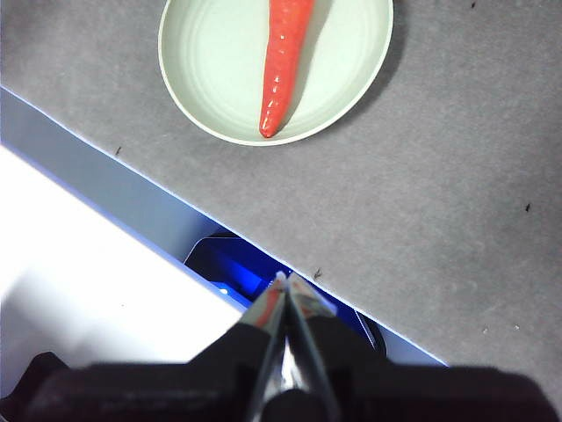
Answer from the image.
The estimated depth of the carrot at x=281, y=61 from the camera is 32.3 cm.
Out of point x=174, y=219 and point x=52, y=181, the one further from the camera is point x=174, y=219.
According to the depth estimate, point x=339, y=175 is 32.9 cm from the camera.
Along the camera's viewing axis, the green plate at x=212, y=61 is 36.6 cm out.
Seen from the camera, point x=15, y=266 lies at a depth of 39.4 cm.
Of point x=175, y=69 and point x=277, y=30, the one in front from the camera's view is point x=277, y=30.
